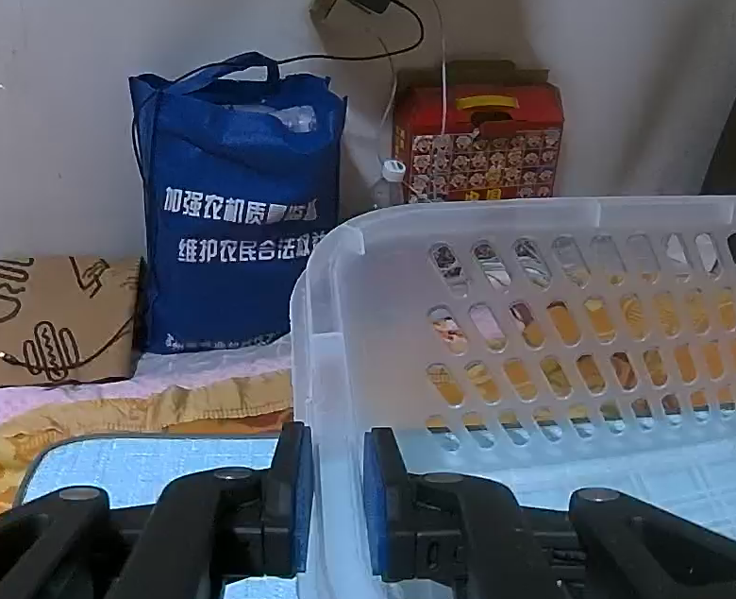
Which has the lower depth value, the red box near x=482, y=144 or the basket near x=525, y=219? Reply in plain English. It looks like the basket is nearer.
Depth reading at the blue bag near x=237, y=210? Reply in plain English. Around 0.825 metres.
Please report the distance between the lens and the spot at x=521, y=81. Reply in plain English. 1.038 metres.
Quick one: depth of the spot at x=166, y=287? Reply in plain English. It's 0.865 metres away.
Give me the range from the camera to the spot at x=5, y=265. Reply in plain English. The camera is 0.900 metres from the spot at x=5, y=265.
